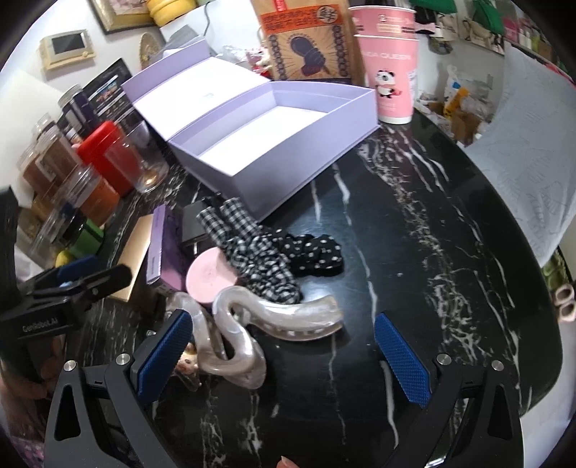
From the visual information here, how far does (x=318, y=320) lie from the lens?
0.377ft

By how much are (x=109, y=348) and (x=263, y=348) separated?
0.622 ft

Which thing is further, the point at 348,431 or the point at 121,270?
the point at 121,270

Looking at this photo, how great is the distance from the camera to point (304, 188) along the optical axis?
0.220 meters

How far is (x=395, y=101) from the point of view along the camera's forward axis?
0.725 feet

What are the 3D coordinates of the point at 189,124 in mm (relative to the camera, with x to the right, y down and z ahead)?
(-152, -195, 296)

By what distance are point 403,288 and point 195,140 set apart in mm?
354

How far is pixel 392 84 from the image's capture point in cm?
20.1

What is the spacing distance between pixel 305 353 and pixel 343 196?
142 millimetres

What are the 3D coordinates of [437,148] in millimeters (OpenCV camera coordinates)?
(192, -122, 209)

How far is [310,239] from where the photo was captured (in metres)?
0.158

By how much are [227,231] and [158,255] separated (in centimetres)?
5.9

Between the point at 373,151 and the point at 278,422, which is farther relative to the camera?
the point at 373,151

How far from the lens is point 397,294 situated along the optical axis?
13.8 cm

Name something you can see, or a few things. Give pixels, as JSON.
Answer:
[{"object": "grey patterned cover", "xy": [533, 119]}, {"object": "brown paper bag", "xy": [306, 40]}]

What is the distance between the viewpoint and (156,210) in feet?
0.613

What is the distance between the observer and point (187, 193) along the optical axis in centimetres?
28.2

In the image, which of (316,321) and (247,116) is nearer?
(316,321)
